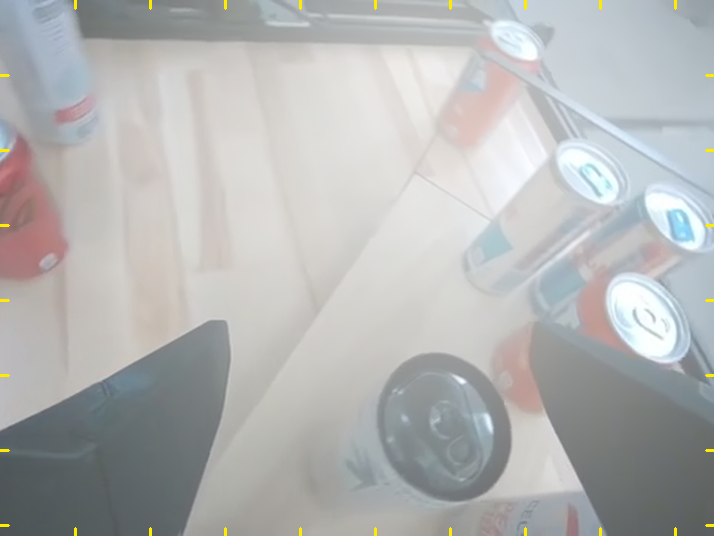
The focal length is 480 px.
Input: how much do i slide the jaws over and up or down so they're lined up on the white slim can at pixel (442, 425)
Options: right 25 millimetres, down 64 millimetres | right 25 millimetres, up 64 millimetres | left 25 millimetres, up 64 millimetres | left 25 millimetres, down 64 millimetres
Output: right 25 millimetres, down 64 millimetres
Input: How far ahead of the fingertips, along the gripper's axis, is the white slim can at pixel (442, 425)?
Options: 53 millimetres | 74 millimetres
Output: 53 millimetres
